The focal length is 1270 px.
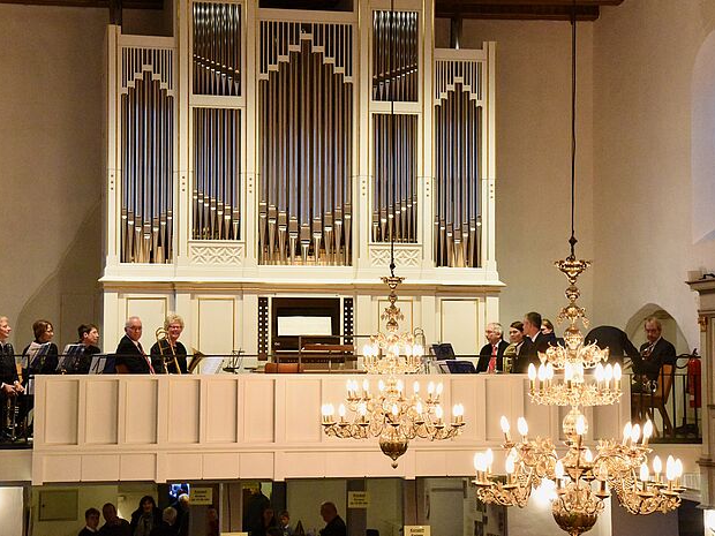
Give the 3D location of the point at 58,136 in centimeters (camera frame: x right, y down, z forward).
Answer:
(-425, -187, 1804)

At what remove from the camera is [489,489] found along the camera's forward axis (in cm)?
799

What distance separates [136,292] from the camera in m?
16.2

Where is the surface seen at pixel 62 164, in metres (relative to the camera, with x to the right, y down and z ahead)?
(-4.19, -1.48, 18.05)

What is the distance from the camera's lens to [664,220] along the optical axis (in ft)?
54.8

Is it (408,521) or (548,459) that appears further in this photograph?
(408,521)

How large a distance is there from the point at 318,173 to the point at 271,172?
2.06 feet

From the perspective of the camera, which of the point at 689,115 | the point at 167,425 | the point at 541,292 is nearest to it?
the point at 167,425

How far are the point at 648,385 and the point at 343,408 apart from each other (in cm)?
550

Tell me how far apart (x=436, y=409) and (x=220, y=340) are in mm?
6900

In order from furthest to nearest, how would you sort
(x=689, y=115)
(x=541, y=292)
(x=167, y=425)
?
(x=541, y=292) → (x=689, y=115) → (x=167, y=425)

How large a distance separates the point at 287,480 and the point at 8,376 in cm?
339

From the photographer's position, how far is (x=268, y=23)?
16969mm

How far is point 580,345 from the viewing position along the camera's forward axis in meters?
8.43

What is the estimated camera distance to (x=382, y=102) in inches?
666

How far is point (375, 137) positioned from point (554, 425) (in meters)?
4.90

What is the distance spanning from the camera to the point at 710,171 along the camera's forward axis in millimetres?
15648

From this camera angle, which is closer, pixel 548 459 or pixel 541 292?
pixel 548 459

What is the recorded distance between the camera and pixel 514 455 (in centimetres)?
790

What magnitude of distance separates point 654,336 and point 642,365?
0.39 meters

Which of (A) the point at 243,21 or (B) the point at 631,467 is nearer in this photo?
(B) the point at 631,467

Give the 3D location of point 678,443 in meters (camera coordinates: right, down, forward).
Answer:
(3.61, 1.97, 14.36)

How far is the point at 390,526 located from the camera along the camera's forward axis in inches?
593
